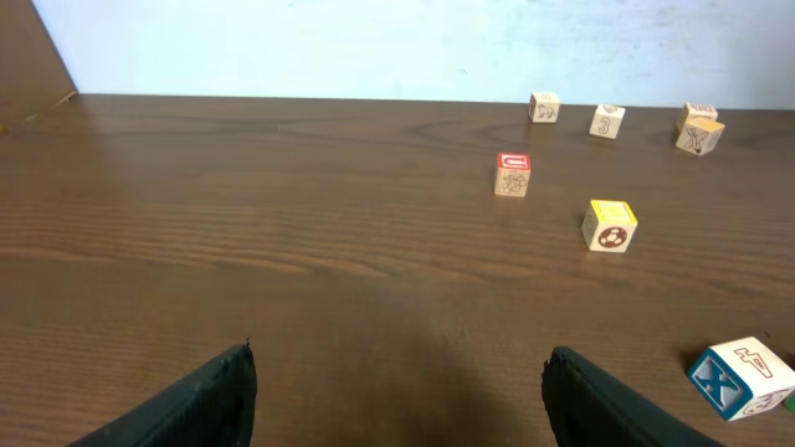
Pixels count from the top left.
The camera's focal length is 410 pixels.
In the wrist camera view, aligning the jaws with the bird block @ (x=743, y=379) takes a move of 17.7 cm to the right and 9.0 cm down.
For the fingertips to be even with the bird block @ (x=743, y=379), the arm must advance 7.9 cm.
